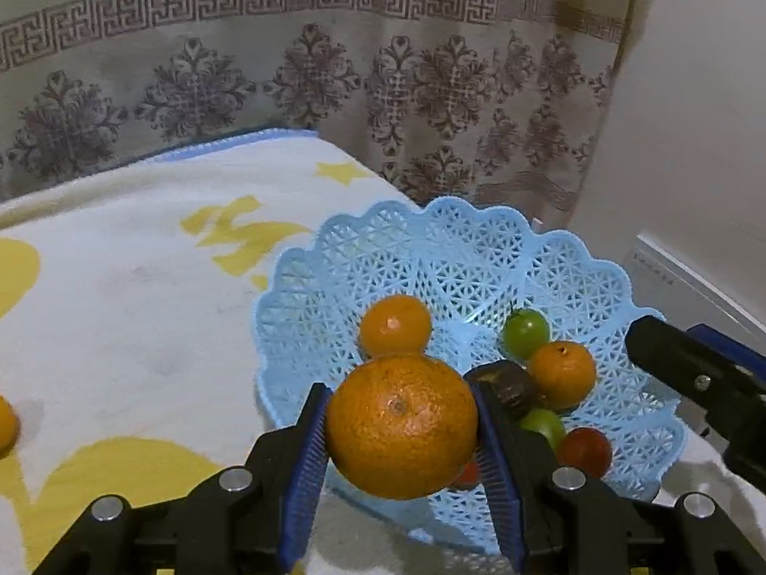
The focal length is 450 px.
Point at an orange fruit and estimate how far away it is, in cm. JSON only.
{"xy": [404, 415], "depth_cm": 9.8}
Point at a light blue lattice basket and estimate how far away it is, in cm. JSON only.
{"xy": [472, 262], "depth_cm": 28.8}
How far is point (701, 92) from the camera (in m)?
0.65
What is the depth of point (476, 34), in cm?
50.7
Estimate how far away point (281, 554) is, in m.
0.06
